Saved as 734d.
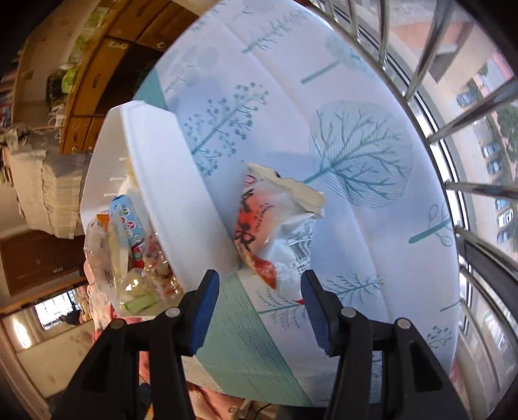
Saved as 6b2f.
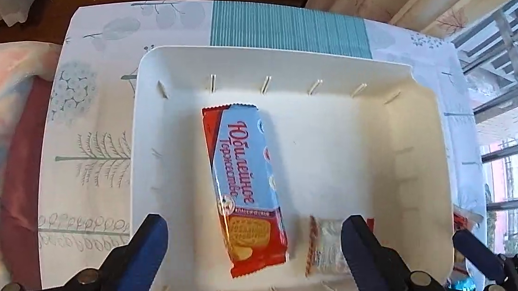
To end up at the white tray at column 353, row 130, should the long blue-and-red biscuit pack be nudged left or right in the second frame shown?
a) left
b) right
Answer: b) right
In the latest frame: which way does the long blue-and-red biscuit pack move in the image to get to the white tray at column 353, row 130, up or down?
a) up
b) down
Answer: a) up
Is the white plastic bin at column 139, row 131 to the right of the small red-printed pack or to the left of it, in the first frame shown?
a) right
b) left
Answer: b) left
